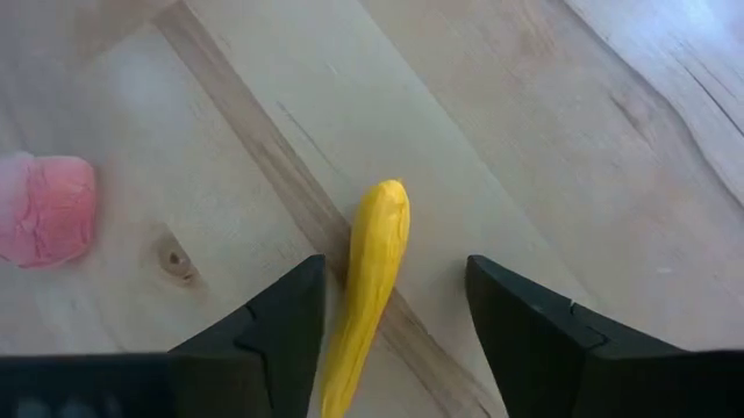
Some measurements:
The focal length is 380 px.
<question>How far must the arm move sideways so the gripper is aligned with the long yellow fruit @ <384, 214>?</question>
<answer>0.7 centimetres to the left</answer>
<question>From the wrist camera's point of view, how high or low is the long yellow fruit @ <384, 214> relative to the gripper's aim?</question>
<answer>2.2 centimetres up</answer>
